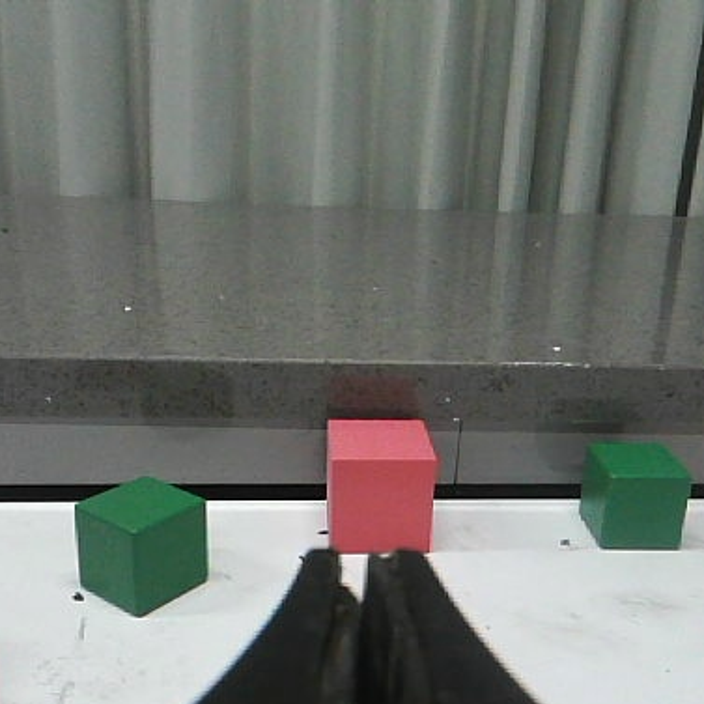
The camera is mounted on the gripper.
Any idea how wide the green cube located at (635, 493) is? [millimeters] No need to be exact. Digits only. 62
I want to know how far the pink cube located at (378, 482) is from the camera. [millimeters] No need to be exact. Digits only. 514
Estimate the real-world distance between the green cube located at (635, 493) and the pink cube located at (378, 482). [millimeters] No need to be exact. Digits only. 152
